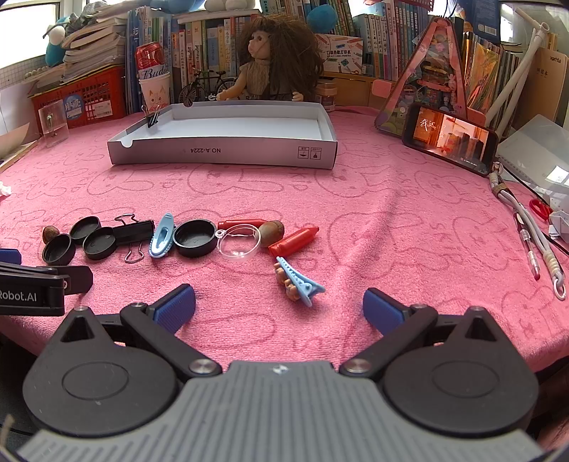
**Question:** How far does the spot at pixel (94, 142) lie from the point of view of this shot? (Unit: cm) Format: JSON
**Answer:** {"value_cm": 41.4}

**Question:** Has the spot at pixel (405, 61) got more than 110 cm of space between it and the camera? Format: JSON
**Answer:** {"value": false}

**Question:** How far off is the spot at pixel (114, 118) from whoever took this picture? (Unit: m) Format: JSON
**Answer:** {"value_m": 0.575}

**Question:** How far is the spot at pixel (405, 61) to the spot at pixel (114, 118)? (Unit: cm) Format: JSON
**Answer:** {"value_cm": 79.2}

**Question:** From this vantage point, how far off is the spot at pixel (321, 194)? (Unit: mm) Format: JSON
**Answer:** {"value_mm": 263}

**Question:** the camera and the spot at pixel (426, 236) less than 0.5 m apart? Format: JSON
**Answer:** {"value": true}

